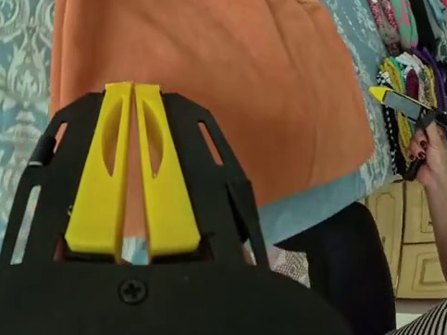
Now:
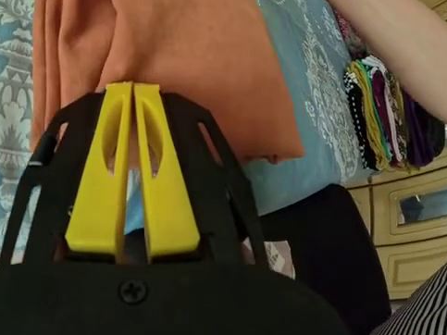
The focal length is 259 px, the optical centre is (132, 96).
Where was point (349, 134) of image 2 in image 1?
[379, 142]
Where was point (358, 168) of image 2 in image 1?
[387, 176]
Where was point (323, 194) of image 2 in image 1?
[344, 214]
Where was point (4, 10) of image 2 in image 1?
[4, 94]
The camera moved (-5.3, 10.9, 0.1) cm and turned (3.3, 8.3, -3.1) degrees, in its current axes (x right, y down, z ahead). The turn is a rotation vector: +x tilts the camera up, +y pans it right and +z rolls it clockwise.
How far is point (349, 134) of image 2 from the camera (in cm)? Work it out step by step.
In image 1: (379, 142)
Lens distortion: too large to triangulate
Depth ≈ 81.4 cm
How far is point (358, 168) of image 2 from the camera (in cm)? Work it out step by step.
In image 1: (387, 176)
Lens distortion: too large to triangulate
Depth ≈ 79.9 cm
